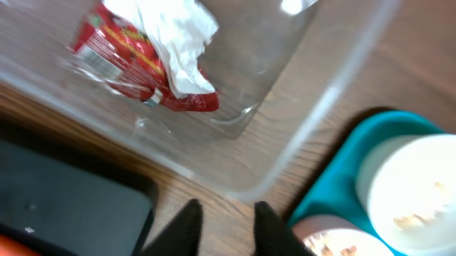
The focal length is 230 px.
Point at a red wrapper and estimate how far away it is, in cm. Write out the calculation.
Position in the image: (111, 46)
Endpoints: (81, 23), (188, 110)
Apparent size = sqrt((188 - 81)**2 + (110 - 23)**2) = 138 px
Physical size ~ 11.0 cm
Distance from the camera = focal length * physical size / apparent size = 230 * 11.0 / 138 = 18.3 cm
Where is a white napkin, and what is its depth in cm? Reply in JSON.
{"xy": [176, 21], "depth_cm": 18.5}
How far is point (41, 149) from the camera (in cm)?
22.6
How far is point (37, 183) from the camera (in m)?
0.251
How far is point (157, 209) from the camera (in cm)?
26.3
